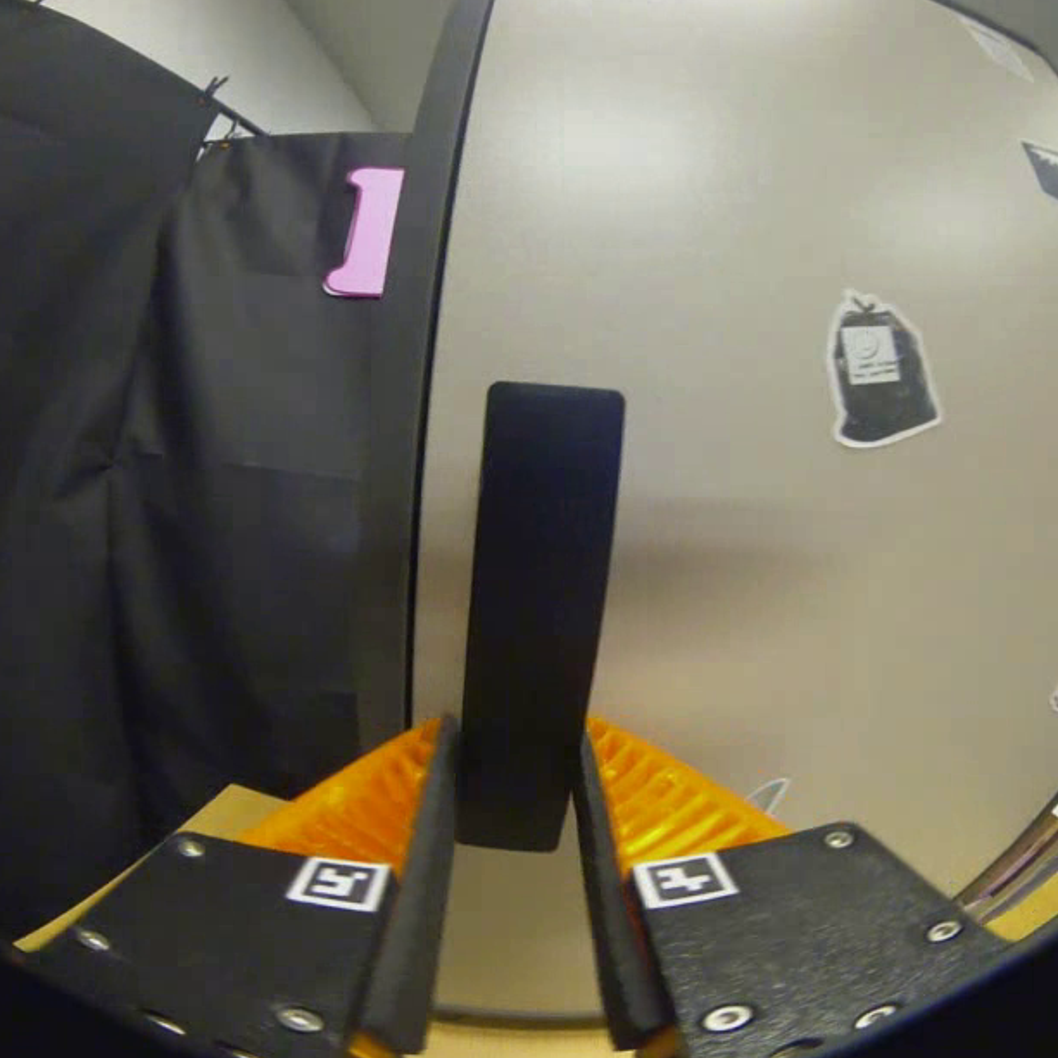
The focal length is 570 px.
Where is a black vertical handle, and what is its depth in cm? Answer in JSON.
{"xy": [551, 458], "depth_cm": 11.7}
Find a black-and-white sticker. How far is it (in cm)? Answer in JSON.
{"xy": [682, 881], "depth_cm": 5.6}
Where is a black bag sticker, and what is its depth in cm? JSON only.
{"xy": [881, 380], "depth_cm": 13.2}
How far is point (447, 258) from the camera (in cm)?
13.2
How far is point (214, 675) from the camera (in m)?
0.77
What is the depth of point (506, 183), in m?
0.13
